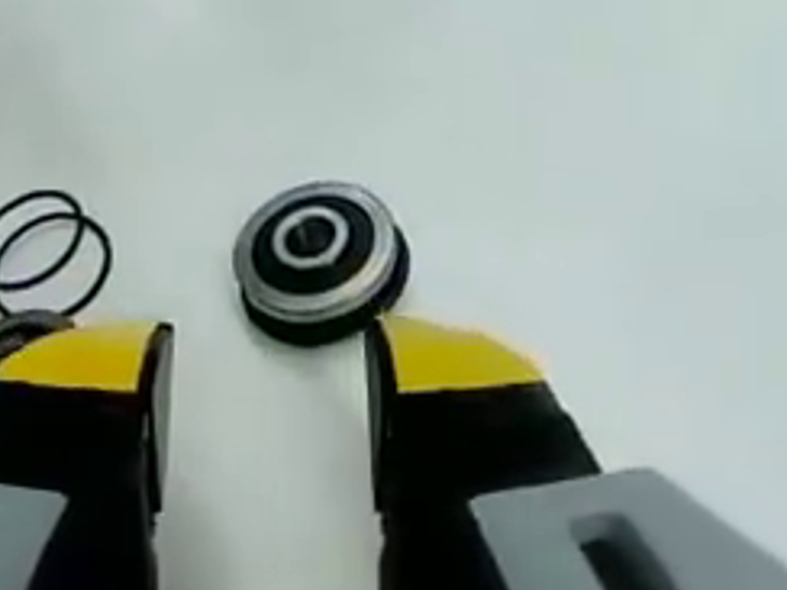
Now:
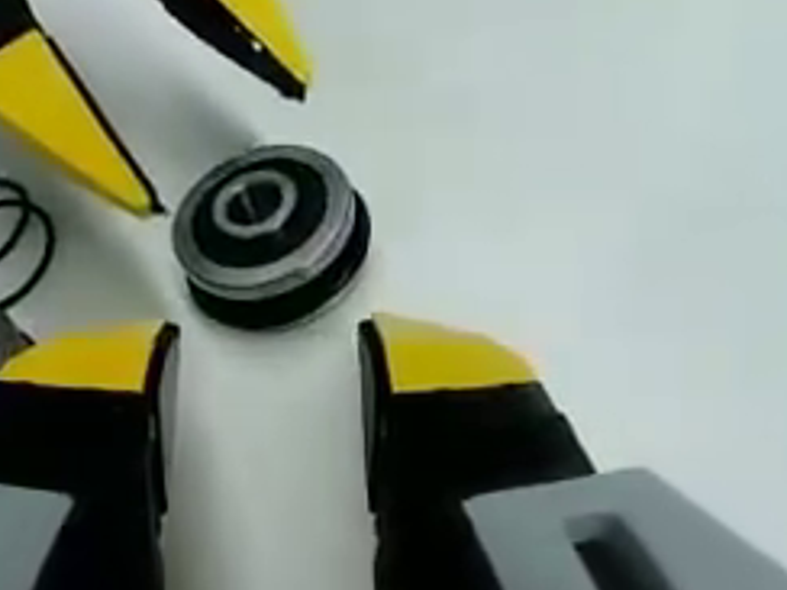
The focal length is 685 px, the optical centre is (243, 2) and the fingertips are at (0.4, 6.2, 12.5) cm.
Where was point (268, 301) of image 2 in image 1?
[321, 324]
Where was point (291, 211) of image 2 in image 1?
[344, 245]
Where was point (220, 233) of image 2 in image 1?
[279, 263]
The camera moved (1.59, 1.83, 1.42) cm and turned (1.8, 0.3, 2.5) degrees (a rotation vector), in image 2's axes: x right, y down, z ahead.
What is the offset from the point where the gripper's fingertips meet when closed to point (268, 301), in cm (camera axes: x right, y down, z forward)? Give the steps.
Same point in image 1: (321, 324)
Lens distortion: too large to triangulate
Depth by eye ≈ 13.2 cm
Right of the camera ≈ 0.5 cm
Down from the camera ≈ 6.2 cm
Offset = (right, down, depth) − fingertips = (0.5, 6.2, 13.2) − (0.4, 6.2, 12.5) = (0.1, 0.0, 0.7) cm
Would the fingertips close on that exact spot? maybe
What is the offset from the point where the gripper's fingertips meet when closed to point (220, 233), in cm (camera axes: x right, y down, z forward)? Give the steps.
Same point in image 1: (279, 263)
Lens distortion: small
With the camera's turn undone = (279, 263) rotated by (-1.8, -0.3, -2.5) degrees = (288, 286)
Parallax in x = 288 − 220 = 68 px
Pixels from centre = 288 − 243 = 45 px
Depth = (focal length × move right − pixels from centre × move ahead) / parallax = (685 × 1.59 − 45 × 1.42) / 68 = (1089.15 − 63.9) / 68 = 1025.25 / 68 = 15.1 cm
Right of the camera ≈ -0.5 cm
Down from the camera ≈ 5.3 cm
Offset = (right, down, depth) − fingertips = (-0.5, 5.3, 15.1) − (0.4, 6.2, 12.5) = (-0.9, -0.9, 2.6) cm
Would the fingertips close on that exact spot? no
